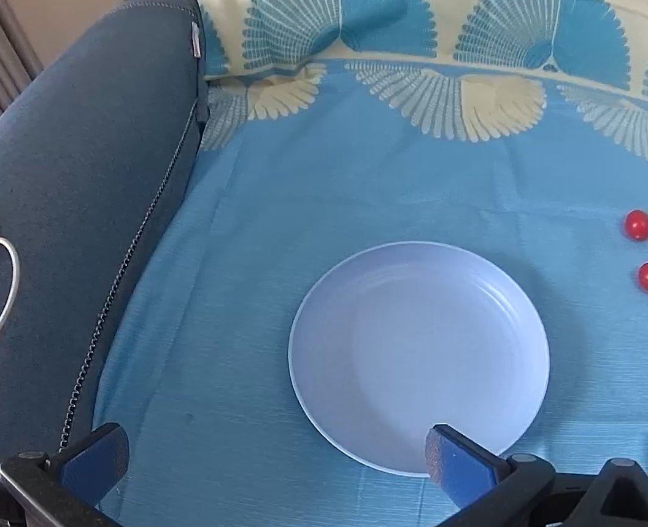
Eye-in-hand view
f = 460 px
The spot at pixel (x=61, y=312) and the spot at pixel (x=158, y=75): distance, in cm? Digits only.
30.5
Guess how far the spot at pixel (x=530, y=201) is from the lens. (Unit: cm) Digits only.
43.5
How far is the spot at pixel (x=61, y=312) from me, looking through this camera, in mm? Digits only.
303
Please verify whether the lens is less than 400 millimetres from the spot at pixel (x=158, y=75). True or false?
False.
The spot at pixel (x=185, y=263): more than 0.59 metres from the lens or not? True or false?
False.
